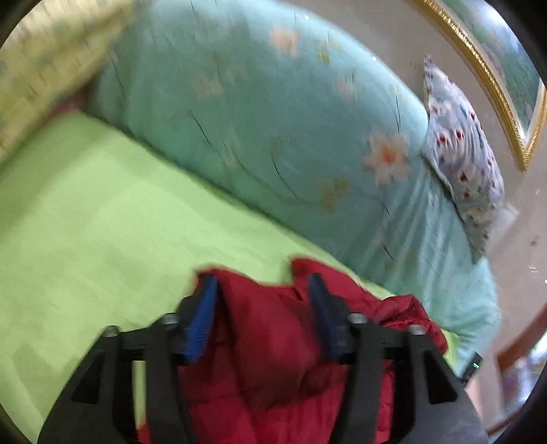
> Which is the more distant of the lime-green bedsheet @ <102, 222> and the spot at <147, 222>?
spot at <147, 222>
> Estimate the distance from the camera to the spot at <328, 310>. Report lengths in cm.
8.6
> How far back from the lens is the spot at <280, 66>, in cm?
24.0
> Judging from the image, how far is the lime-green bedsheet @ <102, 222> from the spot at <147, 222>, in cm?
6.7
> Camera-to-spot at <162, 103> range, in cm?
28.1
> What depth does the camera see the spot at <168, 141> at, in cm?
32.1
> Length of the straight line joining the spot at <280, 66> and the spot at <168, 141>, in cm?
22.3
